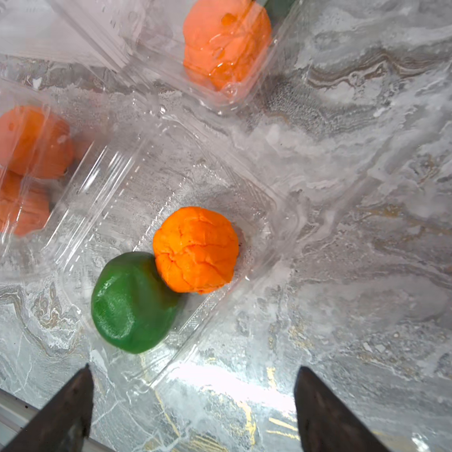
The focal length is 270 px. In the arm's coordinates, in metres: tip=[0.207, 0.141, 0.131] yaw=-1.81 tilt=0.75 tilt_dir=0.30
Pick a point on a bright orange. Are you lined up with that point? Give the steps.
Bright orange: at (196, 249)
Spot straight below the gripper: (261, 326)
Gap right in the image ≈ -0.033 m
Gap up in the image ≈ 0.054 m
Image right, in the arm's axes = (cos(yaw), sin(yaw)) = (cos(-1.81), sin(-1.81)) = (-0.237, -0.972)
Image up, in the arm's axes = (-sin(yaw), cos(yaw)) = (0.972, -0.237)
Move = gap right · image right + gap up · image up = -0.033 · (-0.237, -0.972) + 0.054 · (0.972, -0.237) = (0.060, 0.019) m
Target = tip + move = (0.207, 0.141) + (0.060, 0.019) = (0.267, 0.160) m
Distance to move = √(0.060² + 0.019²) = 0.063 m
Lined up (within 0.02 m)? 0.063 ≥ 0.02, so no
